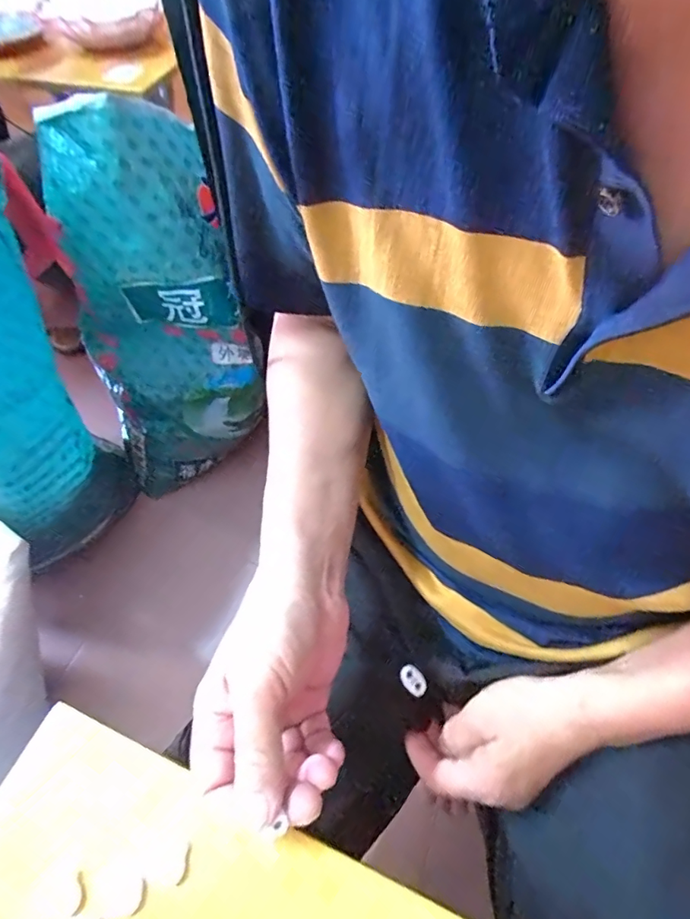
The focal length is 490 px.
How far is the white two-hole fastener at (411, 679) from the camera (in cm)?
37.4
